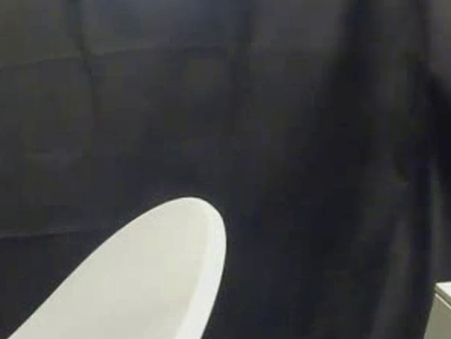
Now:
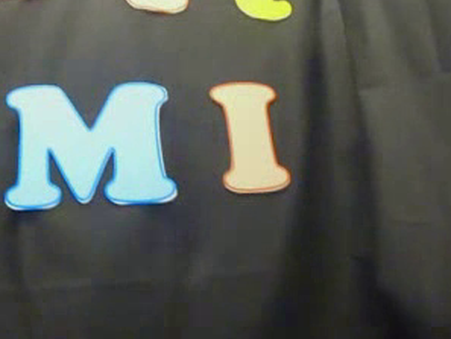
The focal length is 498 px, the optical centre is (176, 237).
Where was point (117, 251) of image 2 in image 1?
[182, 19]
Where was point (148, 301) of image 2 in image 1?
[210, 75]
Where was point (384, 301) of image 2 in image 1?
[431, 96]
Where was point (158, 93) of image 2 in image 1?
out of view
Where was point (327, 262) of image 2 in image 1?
[376, 56]
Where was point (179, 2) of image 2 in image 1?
out of view
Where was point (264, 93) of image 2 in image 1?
out of view
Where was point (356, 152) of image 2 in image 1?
out of view
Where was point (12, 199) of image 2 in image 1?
out of view
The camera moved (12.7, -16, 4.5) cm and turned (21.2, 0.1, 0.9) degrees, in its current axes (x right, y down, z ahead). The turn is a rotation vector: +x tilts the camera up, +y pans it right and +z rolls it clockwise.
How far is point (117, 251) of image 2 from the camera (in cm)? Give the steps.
Match in image 1: (182, 19)
Lens distortion: too large to triangulate
Depth by eye ≈ 104.3 cm
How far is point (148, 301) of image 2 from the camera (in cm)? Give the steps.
Match in image 1: (210, 75)
Lens distortion: too large to triangulate
Depth by eye ≈ 103.9 cm
